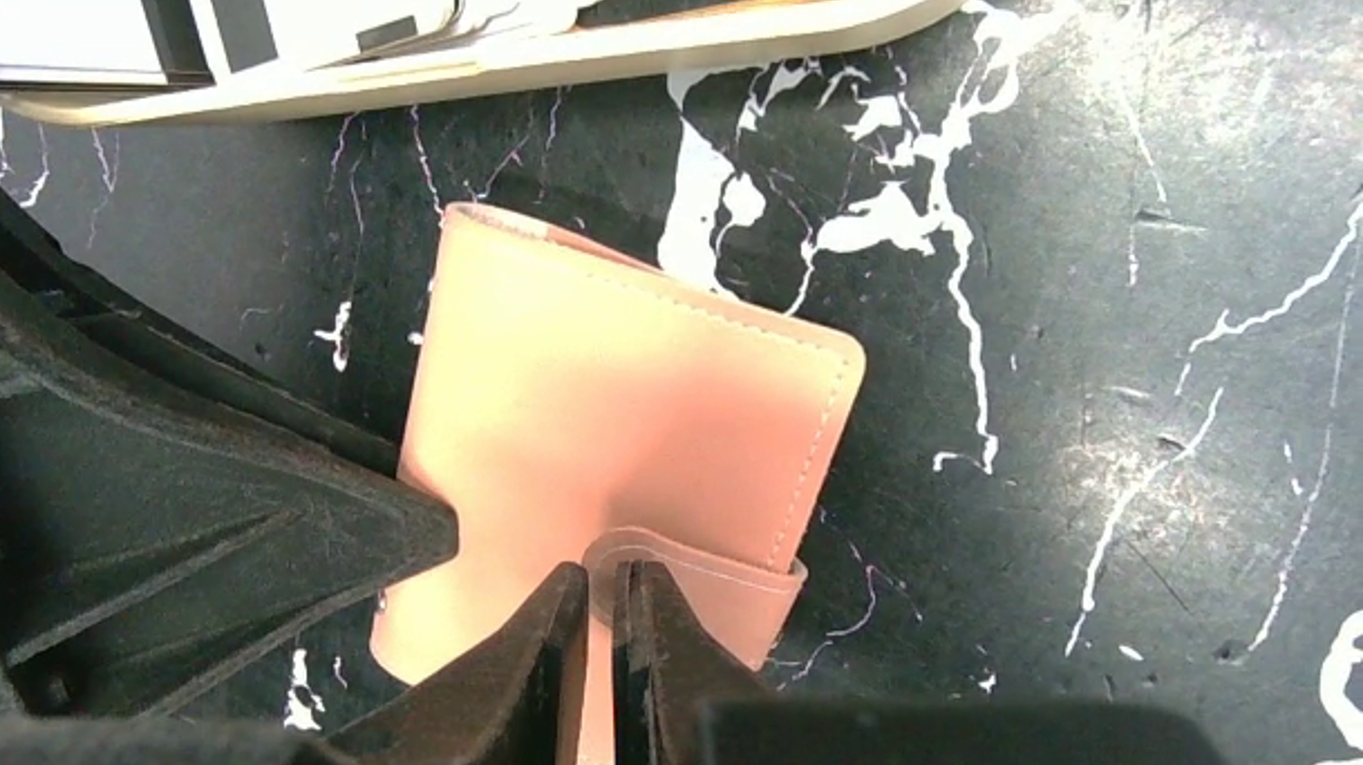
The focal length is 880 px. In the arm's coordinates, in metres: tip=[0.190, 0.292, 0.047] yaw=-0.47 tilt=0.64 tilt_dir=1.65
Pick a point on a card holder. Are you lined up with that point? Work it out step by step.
Card holder: at (609, 412)
Going straight down, the gripper lands at: (629, 545)
Error right in the picture ≈ -0.005 m
Error up in the picture ≈ 0.025 m
Picture right, in the arm's axes = (cos(yaw), sin(yaw)) = (cos(-0.47), sin(-0.47)) = (0.892, -0.453)
Picture up, in the arm's axes = (-sin(yaw), cos(yaw)) = (0.453, 0.892)
Move = error right · picture right + error up · picture up = -0.005 · (0.892, -0.453) + 0.025 · (0.453, 0.892) = (0.007, 0.025) m
Target = tip + move = (0.190, 0.292) + (0.007, 0.025) = (0.197, 0.317) m
Length of the move = √(0.007² + 0.025²) = 0.026 m
Lined up (within 0.02 m)? 0.026 ≥ 0.02, so no
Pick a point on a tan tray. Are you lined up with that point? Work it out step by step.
Tan tray: at (878, 12)
Going straight down, the gripper lands at: (629, 545)
Error right in the picture ≈ 0.039 m
Error up in the picture ≈ 0.083 m
Picture right, in the arm's axes = (cos(yaw), sin(yaw)) = (cos(-0.47), sin(-0.47)) = (0.892, -0.453)
Picture up, in the arm's axes = (-sin(yaw), cos(yaw)) = (0.453, 0.892)
Move = error right · picture right + error up · picture up = 0.039 · (0.892, -0.453) + 0.083 · (0.453, 0.892) = (0.072, 0.056) m
Target = tip + move = (0.190, 0.292) + (0.072, 0.056) = (0.262, 0.348) m
Length of the move = √(0.072² + 0.056²) = 0.091 m
Lined up (within 0.02 m)? 0.091 ≥ 0.02, so no
